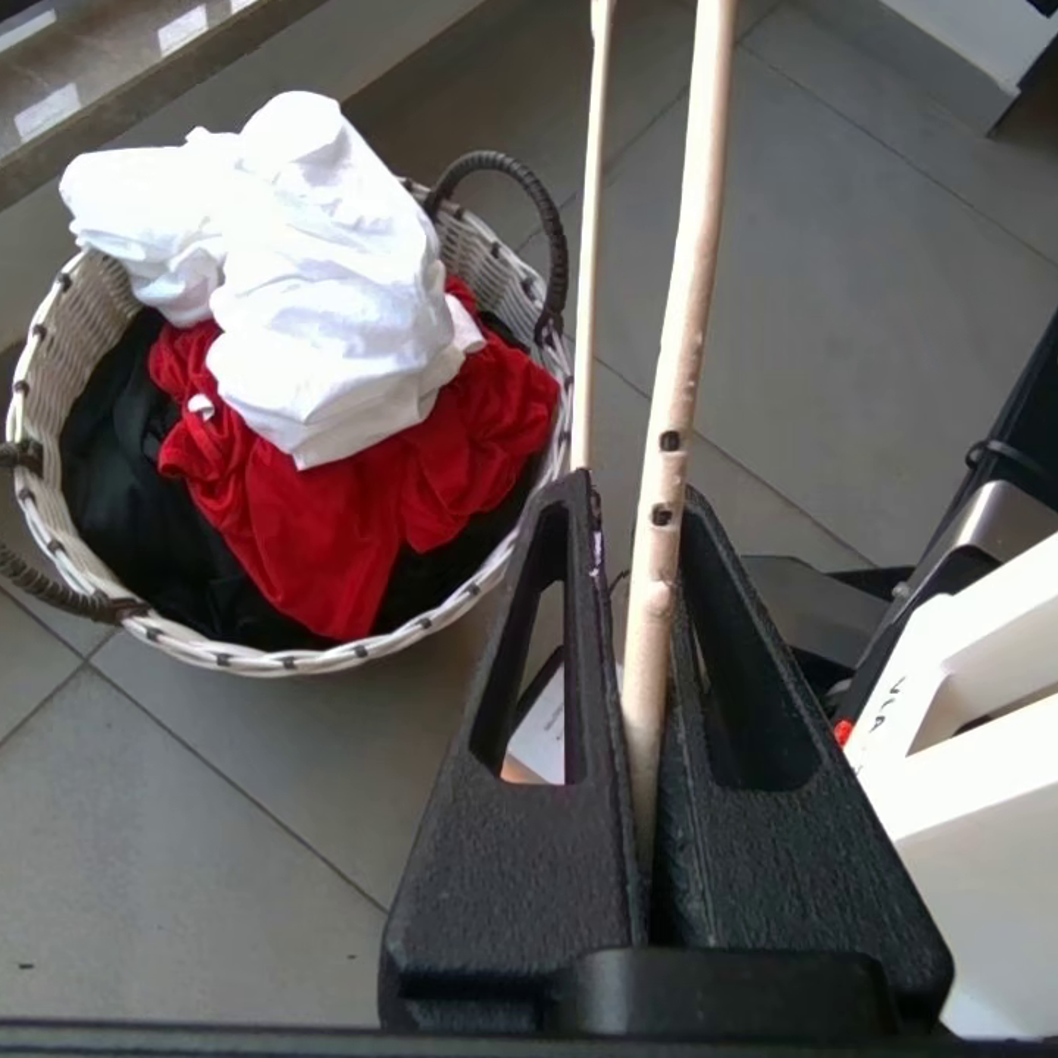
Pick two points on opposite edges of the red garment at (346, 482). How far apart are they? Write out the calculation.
Real size ~ 22.1 cm
Endpoints: (183, 480), (512, 485)
Size in pixels = sqrt((512 - 183)**2 + (485 - 480)**2) = 329 px
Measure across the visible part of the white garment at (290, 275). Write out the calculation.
Real size ~ 24.1 cm
Endpoints: (185, 144), (411, 425)
Size in pixels = sqrt((411 - 185)**2 + (425 - 144)**2) = 361 px
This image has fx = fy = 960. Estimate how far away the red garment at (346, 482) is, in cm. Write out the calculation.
Depth = focal length * real size / size in pixels = 960 * 22.1 / 329 = 64.5 cm
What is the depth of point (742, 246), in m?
1.30
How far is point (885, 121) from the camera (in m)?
1.46
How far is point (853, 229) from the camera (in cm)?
135.3
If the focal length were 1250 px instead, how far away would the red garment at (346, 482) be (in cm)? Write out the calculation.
Depth = focal length * real size / size in pixels = 1250 * 22.1 / 329 = 84.0 cm
